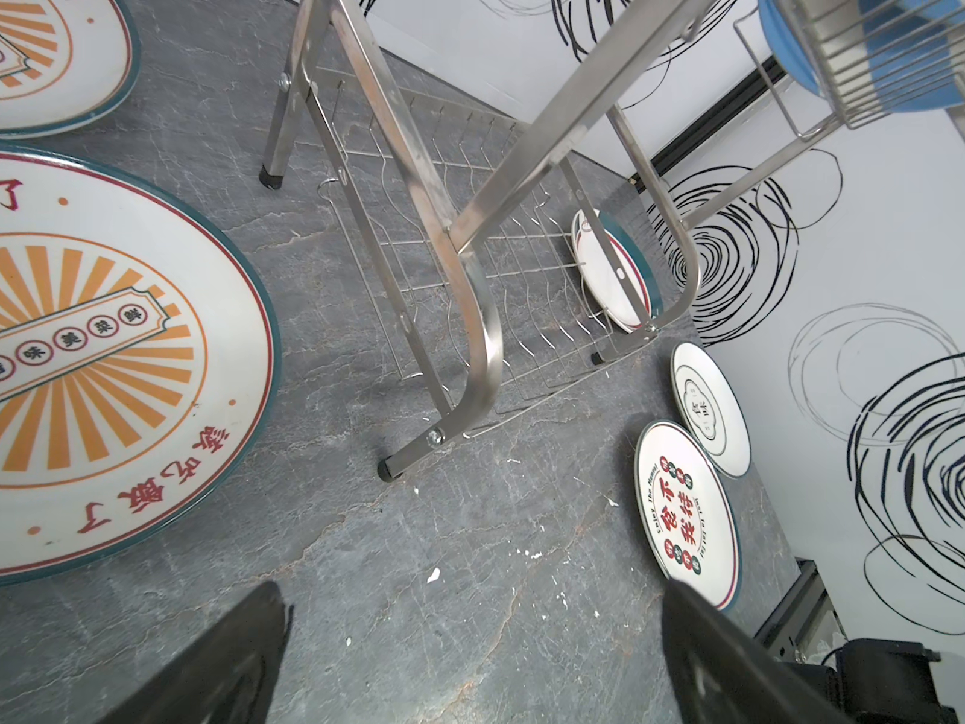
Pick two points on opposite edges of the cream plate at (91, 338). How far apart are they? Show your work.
True span ≈ 19.4 cm
Edges: (88, 163), (88, 559)
Span in pixels = 559 − 163 = 396 px
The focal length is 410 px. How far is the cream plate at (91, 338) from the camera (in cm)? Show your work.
Depth = focal length × true span / span in pixels = 410 × 19.4 / 396 = 20.1 cm
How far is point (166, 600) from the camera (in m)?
0.193
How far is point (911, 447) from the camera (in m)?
0.579
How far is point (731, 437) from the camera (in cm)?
62.6
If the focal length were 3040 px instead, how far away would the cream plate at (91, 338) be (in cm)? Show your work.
Depth = focal length × true span / span in pixels = 3040 × 19.4 / 396 = 148.9 cm
